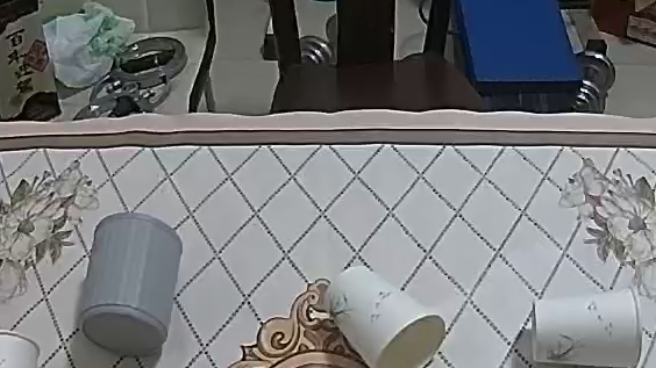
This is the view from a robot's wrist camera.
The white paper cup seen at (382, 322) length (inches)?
about 4.1 inches
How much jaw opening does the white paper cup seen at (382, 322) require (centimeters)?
about 6.2 centimeters
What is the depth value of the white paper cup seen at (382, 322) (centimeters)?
about 56.6 centimeters
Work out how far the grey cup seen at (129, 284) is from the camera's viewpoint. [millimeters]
about 563 millimeters
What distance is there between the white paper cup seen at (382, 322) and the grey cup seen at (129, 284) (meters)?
about 0.213 meters
